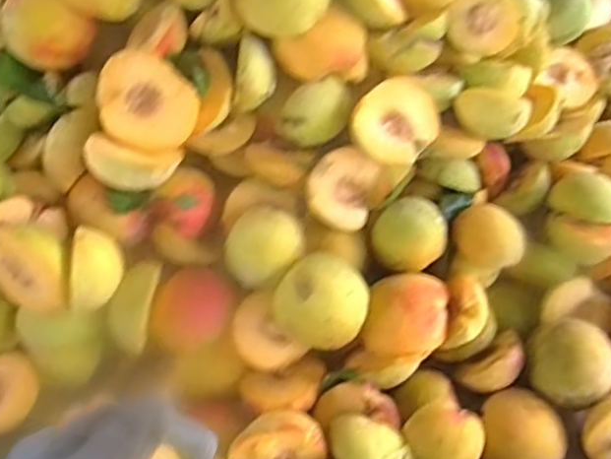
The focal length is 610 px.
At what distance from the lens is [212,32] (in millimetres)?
466

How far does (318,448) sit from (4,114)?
1.151 ft

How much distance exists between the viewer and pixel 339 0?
0.454 meters

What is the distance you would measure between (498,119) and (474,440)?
239 millimetres

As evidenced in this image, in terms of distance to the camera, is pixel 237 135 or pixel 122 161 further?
pixel 237 135

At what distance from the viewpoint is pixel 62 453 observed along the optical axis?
0.309m

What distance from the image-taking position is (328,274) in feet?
1.472

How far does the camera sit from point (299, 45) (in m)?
0.452

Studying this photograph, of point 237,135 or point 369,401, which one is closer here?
point 369,401

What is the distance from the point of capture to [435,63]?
1.628 feet

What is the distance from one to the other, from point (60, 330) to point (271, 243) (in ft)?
0.548

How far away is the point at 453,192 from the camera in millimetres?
518

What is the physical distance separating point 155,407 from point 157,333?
173 mm

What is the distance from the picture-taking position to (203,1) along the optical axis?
46.6cm

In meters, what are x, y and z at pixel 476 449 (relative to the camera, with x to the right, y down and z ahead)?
(0.122, 0.155, 0.436)

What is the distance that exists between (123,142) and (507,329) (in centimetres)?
33.4

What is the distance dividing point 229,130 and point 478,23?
0.717 ft

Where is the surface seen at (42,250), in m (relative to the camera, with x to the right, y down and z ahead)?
(-0.180, 0.014, 0.441)

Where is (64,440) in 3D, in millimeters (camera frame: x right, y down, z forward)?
(-115, 100, 311)

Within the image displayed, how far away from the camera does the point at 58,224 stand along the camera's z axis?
50.8 centimetres
